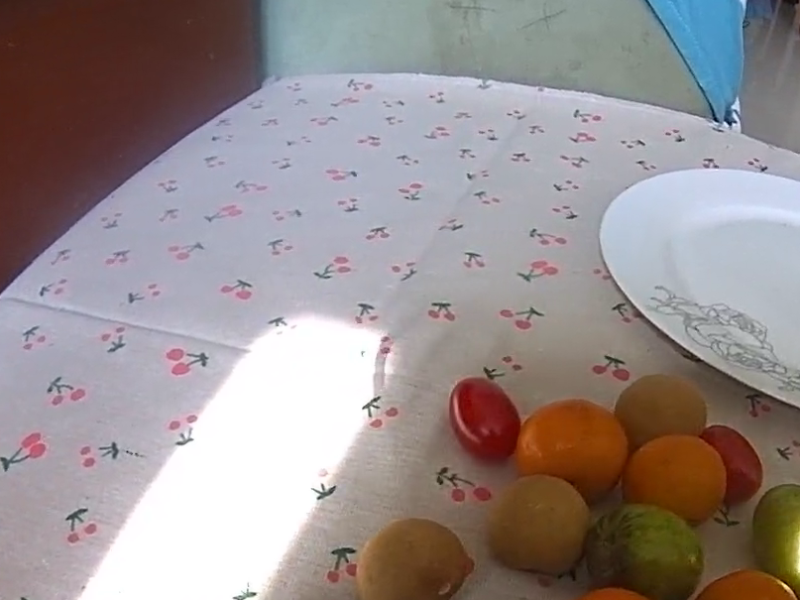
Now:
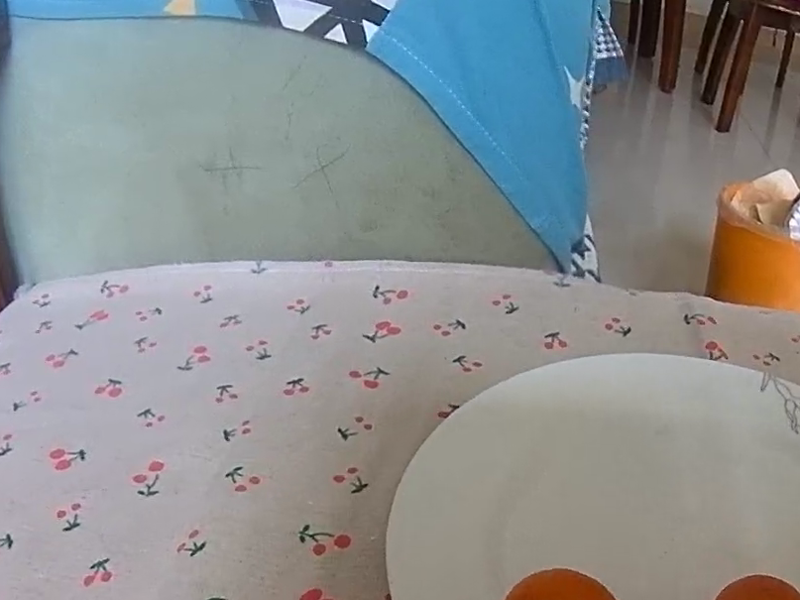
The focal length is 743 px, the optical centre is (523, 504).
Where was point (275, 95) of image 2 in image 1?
out of view
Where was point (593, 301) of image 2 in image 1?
[740, 145]
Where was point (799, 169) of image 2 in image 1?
out of view
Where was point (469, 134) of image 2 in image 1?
[662, 9]
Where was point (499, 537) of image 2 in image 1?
[672, 251]
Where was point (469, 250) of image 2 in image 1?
[649, 96]
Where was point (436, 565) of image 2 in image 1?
[632, 252]
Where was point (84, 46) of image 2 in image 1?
out of view
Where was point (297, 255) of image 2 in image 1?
[515, 81]
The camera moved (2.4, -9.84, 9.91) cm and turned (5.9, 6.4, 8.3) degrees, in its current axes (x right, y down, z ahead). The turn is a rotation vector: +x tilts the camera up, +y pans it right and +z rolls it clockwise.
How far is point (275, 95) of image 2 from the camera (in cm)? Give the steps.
In image 1: out of view, so can't triangulate
Depth ≈ 29.5 cm
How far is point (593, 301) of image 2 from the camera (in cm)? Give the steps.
In image 1: (740, 145)
Lens distortion: too large to triangulate
Depth ≈ 35.3 cm
